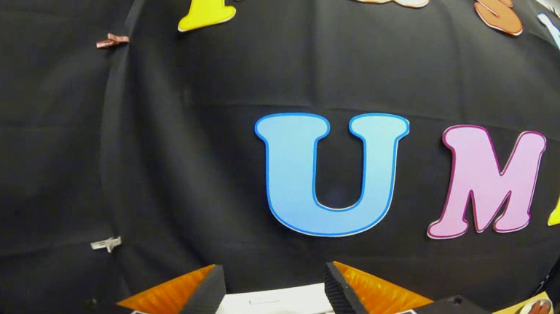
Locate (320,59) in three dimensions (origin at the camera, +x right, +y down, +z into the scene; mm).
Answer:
(88, -240, 458)

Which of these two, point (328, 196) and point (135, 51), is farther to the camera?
point (135, 51)

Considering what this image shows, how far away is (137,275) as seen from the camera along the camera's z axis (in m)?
0.545

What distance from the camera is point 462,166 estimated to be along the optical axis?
39.4cm

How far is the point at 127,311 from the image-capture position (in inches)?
2.48

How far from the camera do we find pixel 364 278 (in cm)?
11.4

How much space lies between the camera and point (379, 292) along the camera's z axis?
0.317 feet

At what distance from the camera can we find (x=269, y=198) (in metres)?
0.493

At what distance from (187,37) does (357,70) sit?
455mm

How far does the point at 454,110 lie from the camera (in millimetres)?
391

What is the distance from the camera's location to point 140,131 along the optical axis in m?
0.547

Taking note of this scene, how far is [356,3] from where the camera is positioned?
42.0 cm

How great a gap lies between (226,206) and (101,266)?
19.07 inches

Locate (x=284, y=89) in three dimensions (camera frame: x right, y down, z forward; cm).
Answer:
(1.0, -16.7, 48.3)

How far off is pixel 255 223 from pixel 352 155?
273 millimetres

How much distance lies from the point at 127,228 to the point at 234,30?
69.3 centimetres

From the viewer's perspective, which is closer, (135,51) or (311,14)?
(311,14)

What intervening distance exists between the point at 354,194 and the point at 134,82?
664mm

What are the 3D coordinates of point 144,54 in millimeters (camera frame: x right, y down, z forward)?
(-392, -344, 534)

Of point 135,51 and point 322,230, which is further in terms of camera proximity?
point 135,51

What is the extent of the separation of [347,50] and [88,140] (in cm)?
72.0
